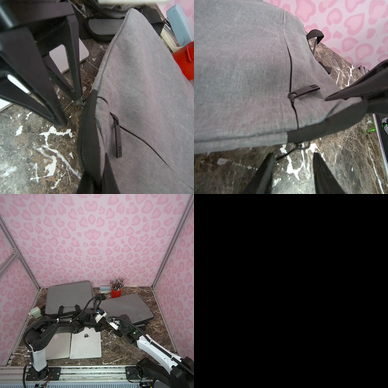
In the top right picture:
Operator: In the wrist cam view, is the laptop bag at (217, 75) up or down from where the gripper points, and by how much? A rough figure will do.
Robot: Up by 62 mm.
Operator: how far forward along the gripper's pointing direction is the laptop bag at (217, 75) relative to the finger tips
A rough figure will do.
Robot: About 23 mm.
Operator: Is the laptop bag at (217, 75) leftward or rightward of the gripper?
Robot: Left.
